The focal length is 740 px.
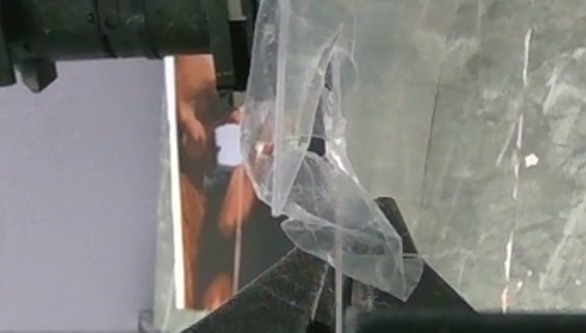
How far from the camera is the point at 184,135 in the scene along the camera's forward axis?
2.371ft

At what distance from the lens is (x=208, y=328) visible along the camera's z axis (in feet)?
0.28

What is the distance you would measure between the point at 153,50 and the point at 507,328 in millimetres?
377

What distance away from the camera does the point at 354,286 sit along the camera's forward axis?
9.5cm

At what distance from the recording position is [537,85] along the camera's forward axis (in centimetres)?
33.6

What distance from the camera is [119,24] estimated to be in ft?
1.26

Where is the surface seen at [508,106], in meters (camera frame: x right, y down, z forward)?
(0.107, -0.030, 0.354)

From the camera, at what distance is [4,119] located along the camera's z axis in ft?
2.40

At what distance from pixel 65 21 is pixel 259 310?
0.33 meters

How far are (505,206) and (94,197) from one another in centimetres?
52.8

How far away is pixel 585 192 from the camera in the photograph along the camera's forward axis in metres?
0.31

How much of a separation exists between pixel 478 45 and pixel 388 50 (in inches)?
2.49

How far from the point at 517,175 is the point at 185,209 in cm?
42.3

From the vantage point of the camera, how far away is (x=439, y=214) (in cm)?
40.2

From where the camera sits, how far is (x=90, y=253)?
80.1 centimetres

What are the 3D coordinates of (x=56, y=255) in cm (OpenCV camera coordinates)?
(-23.3, 8.8, 78.4)

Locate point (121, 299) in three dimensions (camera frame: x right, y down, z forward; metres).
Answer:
(-0.179, 0.141, 0.830)
